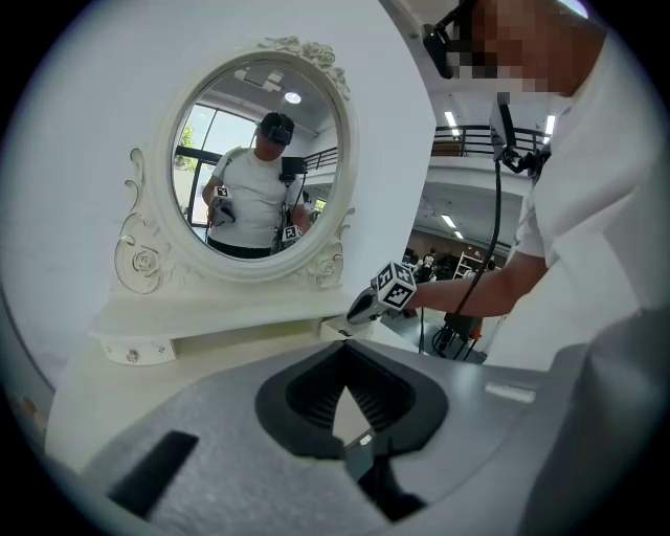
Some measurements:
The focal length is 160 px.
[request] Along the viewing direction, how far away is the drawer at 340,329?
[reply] 471 mm
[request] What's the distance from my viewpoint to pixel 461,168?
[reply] 2529 mm
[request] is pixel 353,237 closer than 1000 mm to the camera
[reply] yes
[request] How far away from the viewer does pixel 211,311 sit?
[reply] 312 mm
